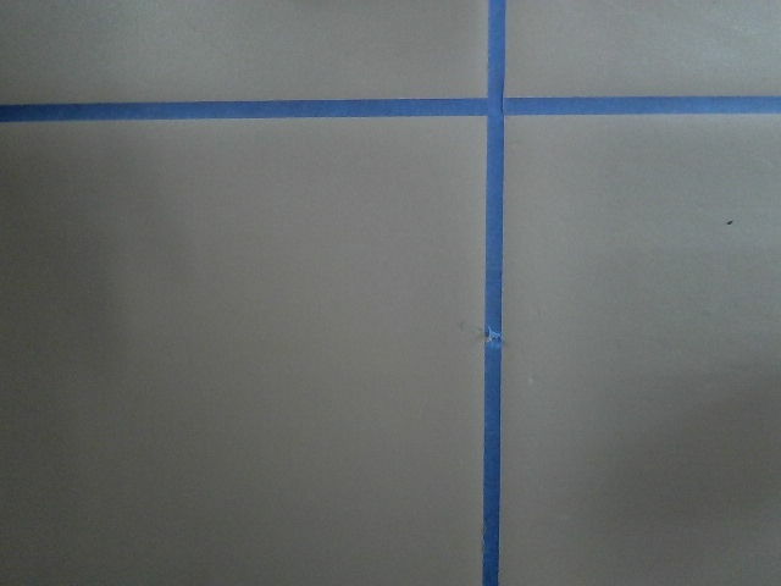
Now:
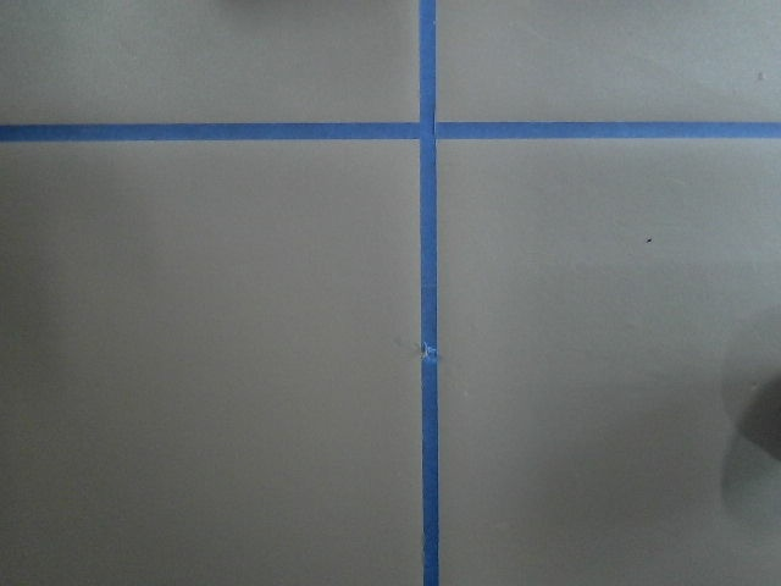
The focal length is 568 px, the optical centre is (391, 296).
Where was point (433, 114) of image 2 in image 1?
[502, 89]
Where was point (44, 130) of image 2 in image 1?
[108, 108]
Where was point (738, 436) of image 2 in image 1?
out of view
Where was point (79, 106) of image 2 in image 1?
[143, 84]
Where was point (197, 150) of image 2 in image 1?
[259, 128]
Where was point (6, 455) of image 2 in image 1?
[71, 432]
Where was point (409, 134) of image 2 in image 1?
[476, 111]
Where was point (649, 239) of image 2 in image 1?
[730, 222]
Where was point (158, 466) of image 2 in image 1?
[218, 447]
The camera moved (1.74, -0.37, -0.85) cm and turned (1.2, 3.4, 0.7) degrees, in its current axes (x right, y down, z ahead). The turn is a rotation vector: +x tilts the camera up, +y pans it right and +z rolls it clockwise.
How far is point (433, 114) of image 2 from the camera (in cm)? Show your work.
Match in image 1: (502, 89)
Lens distortion: small
Corrected for the turn = (502, 89) rotated by (-1.2, -3.4, -0.7) degrees = (464, 103)
Shift in x = 464 - 433 = 31 px
Pixels from centre = 464 - 391 = 73 px
Depth = (focal length * move right - pixels from centre * move ahead) / shift = (568 * 1.74 - 73 * (-0.85)) / 31 = (988.32 - (-62.05)) / 31 = 1050.37 / 31 = 33.9 cm
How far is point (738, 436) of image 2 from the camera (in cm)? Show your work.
Match in image 1: out of view, so can't triangulate
Depth by eye: about 35.8 cm
